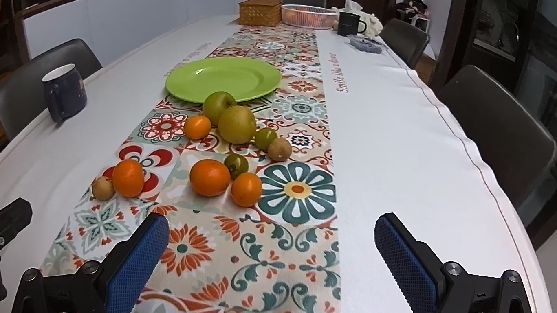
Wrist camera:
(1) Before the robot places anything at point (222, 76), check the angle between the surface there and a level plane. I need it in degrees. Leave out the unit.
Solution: 3
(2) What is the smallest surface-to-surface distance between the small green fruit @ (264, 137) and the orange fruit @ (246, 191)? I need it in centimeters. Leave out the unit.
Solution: 7.0
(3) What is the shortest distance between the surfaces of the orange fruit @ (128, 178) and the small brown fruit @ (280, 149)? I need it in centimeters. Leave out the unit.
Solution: 14.8
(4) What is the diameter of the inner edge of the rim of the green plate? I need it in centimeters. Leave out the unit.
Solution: 19.6
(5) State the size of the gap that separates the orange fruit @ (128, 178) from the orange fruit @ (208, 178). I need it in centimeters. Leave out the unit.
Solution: 5.4
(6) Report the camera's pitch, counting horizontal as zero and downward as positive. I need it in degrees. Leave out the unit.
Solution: 40
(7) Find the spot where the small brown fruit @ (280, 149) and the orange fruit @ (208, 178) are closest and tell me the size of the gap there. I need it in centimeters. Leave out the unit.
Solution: 6.5
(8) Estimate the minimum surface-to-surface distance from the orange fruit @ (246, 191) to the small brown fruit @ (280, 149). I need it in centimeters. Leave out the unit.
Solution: 5.3
